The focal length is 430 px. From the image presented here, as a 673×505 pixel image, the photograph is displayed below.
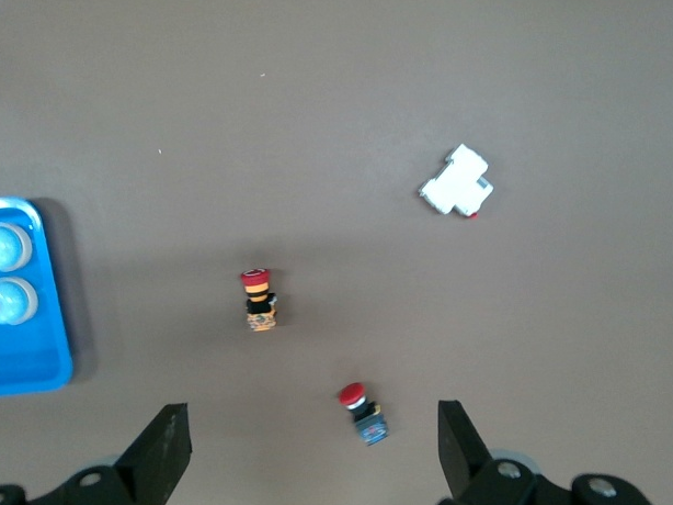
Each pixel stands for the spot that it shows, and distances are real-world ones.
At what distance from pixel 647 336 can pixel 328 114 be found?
517mm

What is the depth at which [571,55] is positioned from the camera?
51.9 centimetres

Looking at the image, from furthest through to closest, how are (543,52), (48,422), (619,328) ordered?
(48,422), (619,328), (543,52)

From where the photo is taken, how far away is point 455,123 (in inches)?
21.12

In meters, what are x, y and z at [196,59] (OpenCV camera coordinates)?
(-0.178, -0.246, 0.542)

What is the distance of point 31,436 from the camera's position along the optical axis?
0.621 meters

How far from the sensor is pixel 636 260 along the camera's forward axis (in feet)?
1.796

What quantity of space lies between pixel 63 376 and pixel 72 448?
0.434 feet

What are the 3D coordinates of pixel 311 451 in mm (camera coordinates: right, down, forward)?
(-35, 286, 605)

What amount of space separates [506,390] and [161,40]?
2.135 feet

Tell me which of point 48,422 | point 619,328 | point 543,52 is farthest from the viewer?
point 48,422

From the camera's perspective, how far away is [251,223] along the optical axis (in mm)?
565

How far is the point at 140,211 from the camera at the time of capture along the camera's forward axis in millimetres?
570

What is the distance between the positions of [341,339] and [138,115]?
39.9cm

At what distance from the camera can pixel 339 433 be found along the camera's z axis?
599 mm

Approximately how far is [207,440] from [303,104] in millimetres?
487

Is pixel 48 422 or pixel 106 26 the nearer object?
pixel 106 26

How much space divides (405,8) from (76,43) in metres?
0.421

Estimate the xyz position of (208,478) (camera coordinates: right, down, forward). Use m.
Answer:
(-0.187, 0.331, 0.618)

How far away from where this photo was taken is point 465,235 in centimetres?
55.4

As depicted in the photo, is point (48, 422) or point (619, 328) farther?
point (48, 422)

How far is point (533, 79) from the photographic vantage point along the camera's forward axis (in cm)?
52.5
